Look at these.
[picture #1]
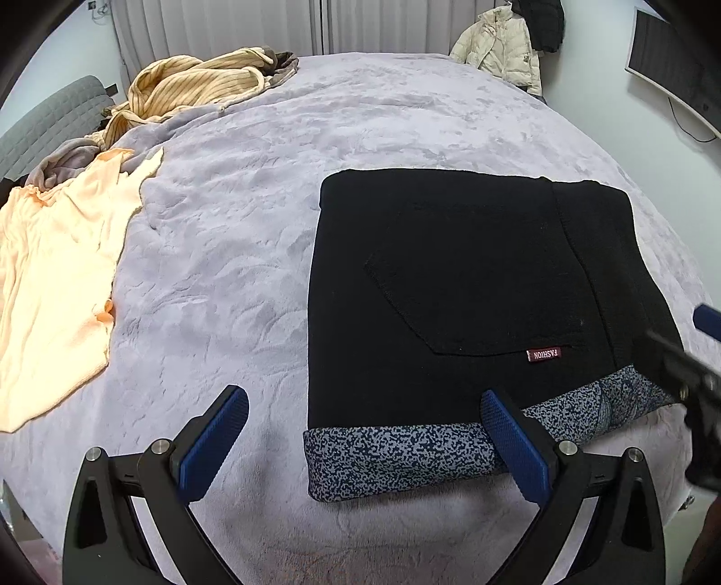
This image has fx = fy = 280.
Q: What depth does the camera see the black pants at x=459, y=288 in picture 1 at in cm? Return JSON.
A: {"answer_cm": 13.2}
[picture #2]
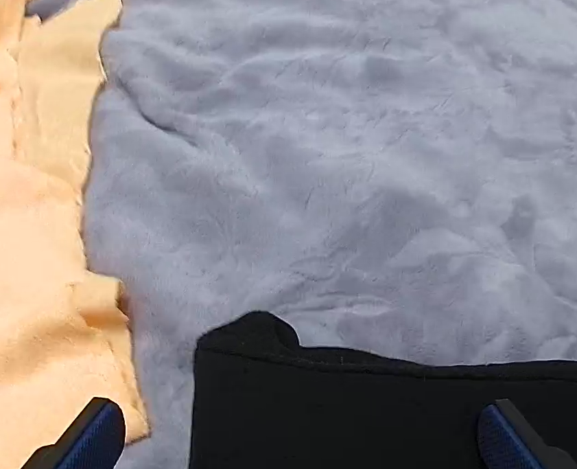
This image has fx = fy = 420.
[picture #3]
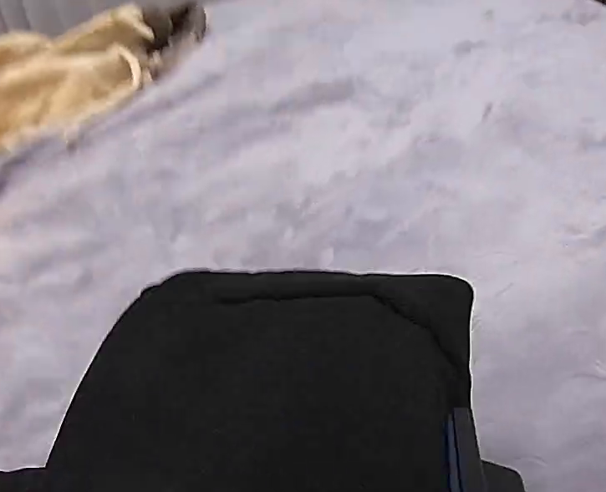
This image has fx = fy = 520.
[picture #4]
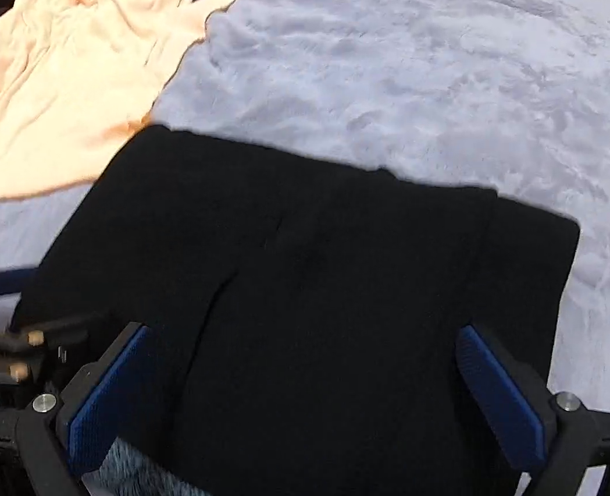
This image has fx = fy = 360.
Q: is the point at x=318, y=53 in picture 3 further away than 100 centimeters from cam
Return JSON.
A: {"answer": false}
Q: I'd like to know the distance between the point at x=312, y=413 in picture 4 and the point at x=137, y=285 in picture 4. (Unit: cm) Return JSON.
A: {"answer_cm": 10.4}
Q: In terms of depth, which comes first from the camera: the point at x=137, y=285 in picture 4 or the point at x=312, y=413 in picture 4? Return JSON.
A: {"answer": "point at x=312, y=413 in picture 4"}
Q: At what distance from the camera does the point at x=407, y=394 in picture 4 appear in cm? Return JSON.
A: {"answer_cm": 11.2}
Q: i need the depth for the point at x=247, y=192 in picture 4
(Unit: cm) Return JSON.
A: {"answer_cm": 18.2}
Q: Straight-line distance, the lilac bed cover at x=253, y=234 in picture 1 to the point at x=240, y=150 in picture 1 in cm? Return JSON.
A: {"answer_cm": 19.9}
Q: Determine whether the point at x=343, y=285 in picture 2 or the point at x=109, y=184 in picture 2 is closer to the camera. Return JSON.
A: {"answer": "point at x=343, y=285 in picture 2"}
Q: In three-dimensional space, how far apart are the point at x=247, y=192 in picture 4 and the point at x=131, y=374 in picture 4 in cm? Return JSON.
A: {"answer_cm": 11.5}
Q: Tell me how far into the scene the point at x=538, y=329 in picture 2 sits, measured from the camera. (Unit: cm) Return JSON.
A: {"answer_cm": 15.6}
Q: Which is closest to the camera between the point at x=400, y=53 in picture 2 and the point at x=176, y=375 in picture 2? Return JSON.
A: {"answer": "point at x=176, y=375 in picture 2"}
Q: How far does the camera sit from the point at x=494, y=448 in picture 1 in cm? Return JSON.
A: {"answer_cm": 9.3}
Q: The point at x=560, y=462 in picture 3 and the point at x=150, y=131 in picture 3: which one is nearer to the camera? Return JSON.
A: {"answer": "point at x=560, y=462 in picture 3"}
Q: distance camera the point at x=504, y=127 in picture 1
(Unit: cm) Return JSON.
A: {"answer_cm": 35.8}
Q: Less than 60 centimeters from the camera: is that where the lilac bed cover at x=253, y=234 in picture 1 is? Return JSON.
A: {"answer": true}
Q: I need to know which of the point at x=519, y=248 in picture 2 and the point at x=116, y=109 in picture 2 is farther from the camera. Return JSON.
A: {"answer": "point at x=116, y=109 in picture 2"}
